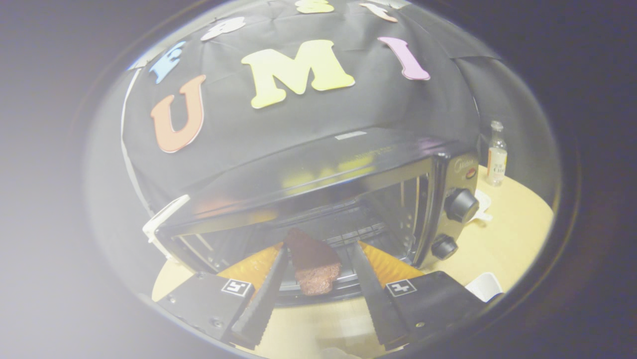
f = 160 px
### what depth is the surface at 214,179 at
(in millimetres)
The depth is 457 millimeters.

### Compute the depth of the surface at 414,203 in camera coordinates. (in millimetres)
Approximately 139 millimeters.

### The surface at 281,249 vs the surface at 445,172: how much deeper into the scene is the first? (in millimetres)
Roughly 47 millimeters farther from the camera.

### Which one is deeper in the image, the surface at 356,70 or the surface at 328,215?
The surface at 356,70 is deeper.

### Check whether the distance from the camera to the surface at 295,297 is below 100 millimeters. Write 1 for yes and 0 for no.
0

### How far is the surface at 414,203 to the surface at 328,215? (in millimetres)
Somewhere around 183 millimeters.

